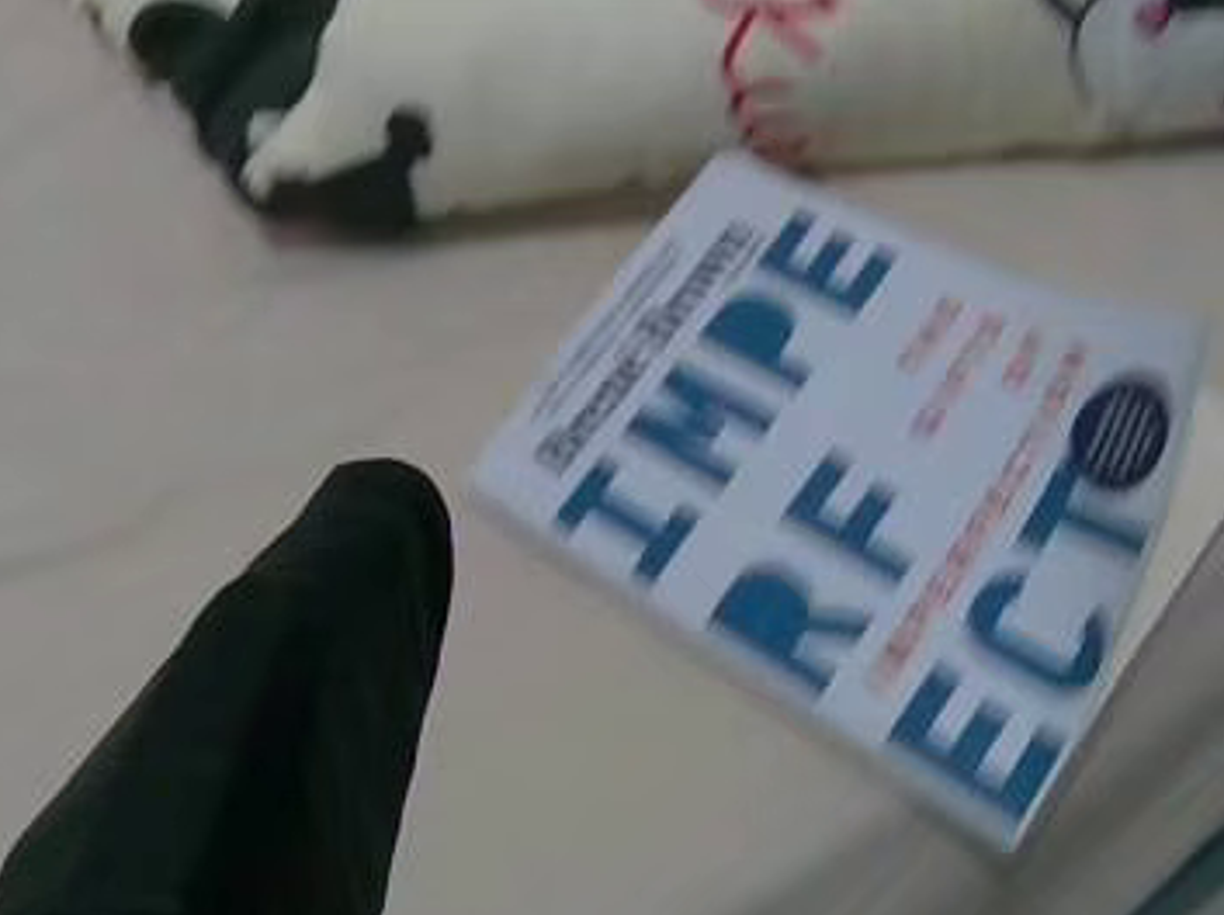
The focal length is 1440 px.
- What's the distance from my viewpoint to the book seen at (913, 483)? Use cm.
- 41.1 centimetres
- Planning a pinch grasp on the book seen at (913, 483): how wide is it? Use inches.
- 7.8 inches
